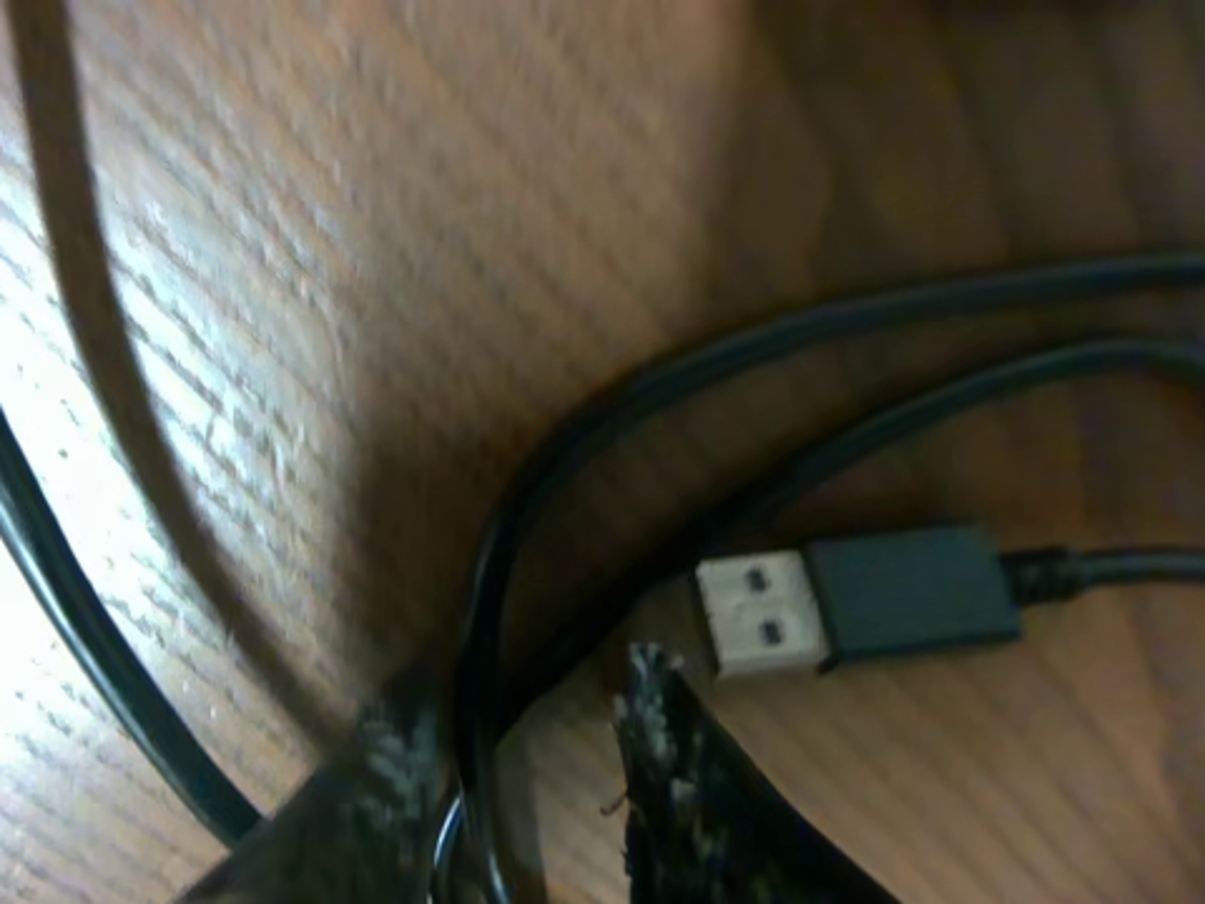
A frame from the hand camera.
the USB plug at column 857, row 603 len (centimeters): 4
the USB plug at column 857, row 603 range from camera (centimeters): 10
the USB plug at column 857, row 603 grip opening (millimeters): 14
